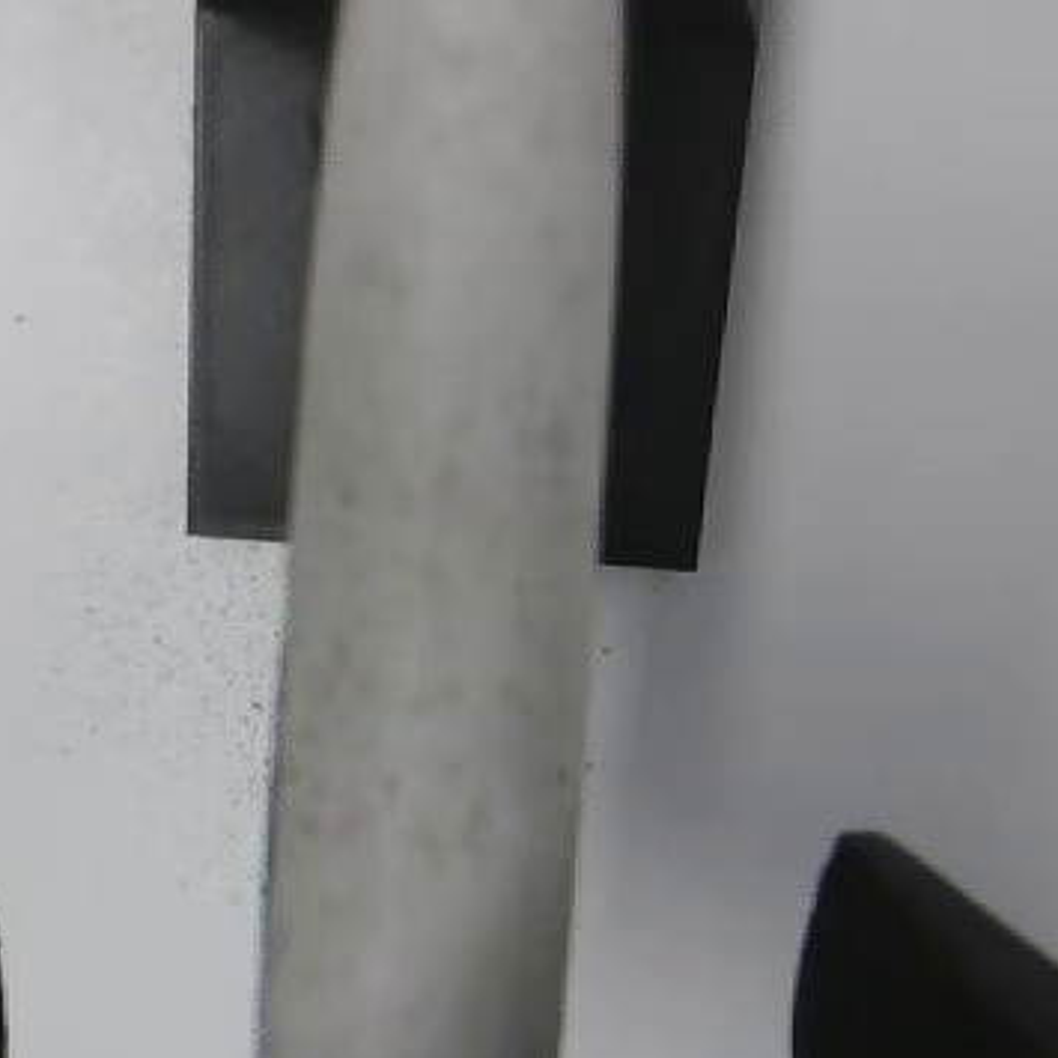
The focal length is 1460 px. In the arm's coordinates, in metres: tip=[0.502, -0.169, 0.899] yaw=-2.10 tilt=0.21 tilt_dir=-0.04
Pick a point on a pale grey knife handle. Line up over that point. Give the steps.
Pale grey knife handle: at (415, 898)
Going straight down, the gripper lands at: (406, 967)
Offset right in the picture ≈ 0.003 m
Offset up in the picture ≈ 0.018 m
Picture right, in the arm's axes = (cos(yaw), sin(yaw)) = (cos(-2.10), sin(-2.10)) = (-0.505, -0.863)
Picture up, in the arm's axes = (-sin(yaw), cos(yaw)) = (0.863, -0.505)
Move = offset right * picture right + offset up * picture up = 0.003 * (-0.505, -0.863) + 0.018 * (0.863, -0.505) = (0.014, -0.012) m
Goal = tip + move = (0.502, -0.169) + (0.014, -0.012) = (0.516, -0.181) m
Length of the move = sqrt(0.014^2 + (-0.012)^2) = 0.018 m
Lined up already (within 0.02 m)? 0.018 < 0.02, so yes
